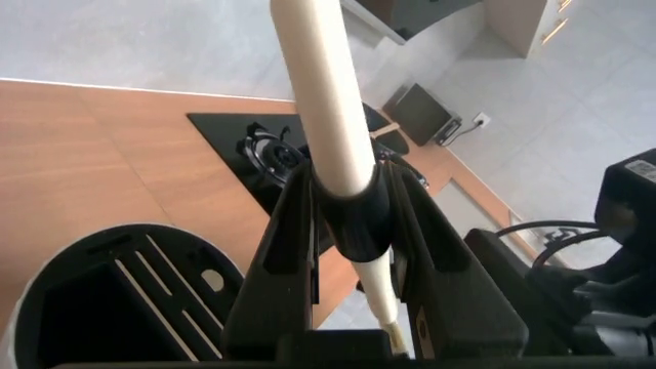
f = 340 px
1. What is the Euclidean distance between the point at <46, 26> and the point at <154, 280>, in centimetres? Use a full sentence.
The point at <46, 26> and the point at <154, 280> sit about 53.6 centimetres from each other.
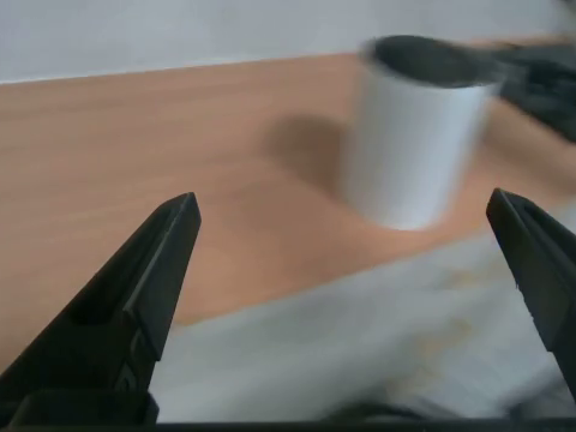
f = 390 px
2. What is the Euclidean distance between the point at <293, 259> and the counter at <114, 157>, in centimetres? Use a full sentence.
The point at <293, 259> and the counter at <114, 157> sit about 31.9 centimetres from each other.
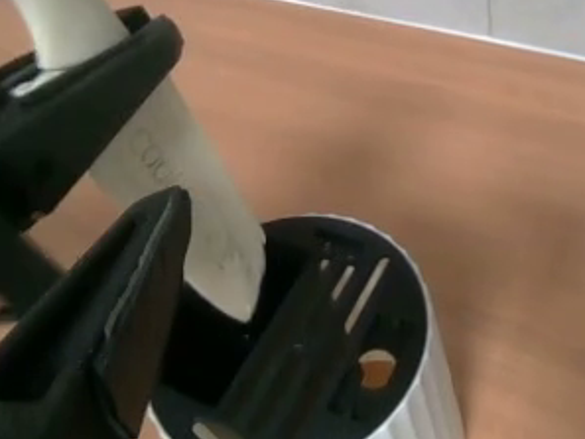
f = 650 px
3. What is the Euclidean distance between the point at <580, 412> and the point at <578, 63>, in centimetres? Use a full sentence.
The point at <580, 412> and the point at <578, 63> sit about 40.9 centimetres from each other.
